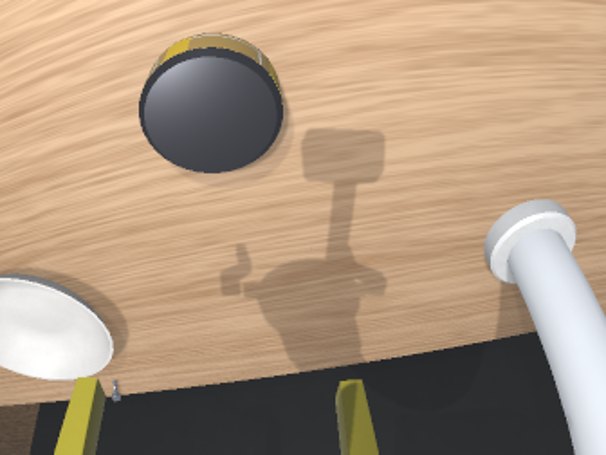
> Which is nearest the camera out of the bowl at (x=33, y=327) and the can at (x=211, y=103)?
The nearer one is the can.
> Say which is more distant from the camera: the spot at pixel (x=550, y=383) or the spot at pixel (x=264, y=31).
The farther one is the spot at pixel (x=550, y=383).
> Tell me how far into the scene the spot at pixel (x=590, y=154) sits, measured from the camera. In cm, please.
Approximately 35 cm.
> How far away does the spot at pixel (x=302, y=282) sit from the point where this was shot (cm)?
Roughly 42 cm.
